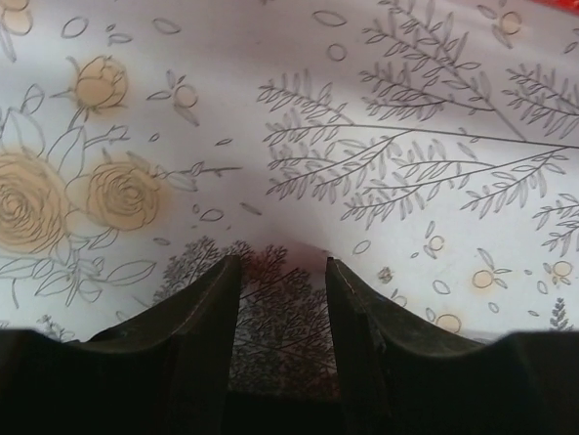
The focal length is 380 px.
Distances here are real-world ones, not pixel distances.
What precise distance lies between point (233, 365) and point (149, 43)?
0.13 metres

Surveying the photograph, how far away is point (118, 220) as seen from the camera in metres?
0.14

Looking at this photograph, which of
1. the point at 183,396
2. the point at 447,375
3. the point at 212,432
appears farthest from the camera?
the point at 212,432

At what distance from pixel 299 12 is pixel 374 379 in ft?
0.39

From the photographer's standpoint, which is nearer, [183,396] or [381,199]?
[183,396]

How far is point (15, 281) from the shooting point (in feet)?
0.49

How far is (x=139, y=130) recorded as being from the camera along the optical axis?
13.7 cm

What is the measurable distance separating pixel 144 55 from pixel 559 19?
0.480 feet

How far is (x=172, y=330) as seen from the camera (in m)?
0.08

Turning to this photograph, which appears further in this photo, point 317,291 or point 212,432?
point 317,291

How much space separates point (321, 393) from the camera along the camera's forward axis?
0.17 metres

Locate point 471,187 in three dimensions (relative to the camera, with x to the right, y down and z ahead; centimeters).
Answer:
(7.0, -1.2, 14.8)

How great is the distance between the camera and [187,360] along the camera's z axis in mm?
70

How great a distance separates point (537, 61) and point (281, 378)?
0.16 metres

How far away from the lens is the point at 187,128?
138mm

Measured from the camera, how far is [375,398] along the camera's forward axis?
67 millimetres

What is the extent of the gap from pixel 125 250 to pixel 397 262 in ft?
0.35

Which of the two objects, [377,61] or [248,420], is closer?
[377,61]

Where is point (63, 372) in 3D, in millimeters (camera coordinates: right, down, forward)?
(-22, 15, 37)

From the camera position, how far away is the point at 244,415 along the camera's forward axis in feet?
0.55

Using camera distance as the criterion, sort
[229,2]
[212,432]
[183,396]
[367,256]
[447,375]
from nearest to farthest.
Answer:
[447,375] → [183,396] → [212,432] → [229,2] → [367,256]

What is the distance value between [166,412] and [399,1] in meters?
0.14

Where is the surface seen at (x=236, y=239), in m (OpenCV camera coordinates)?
(-0.020, 0.009, 0.149)
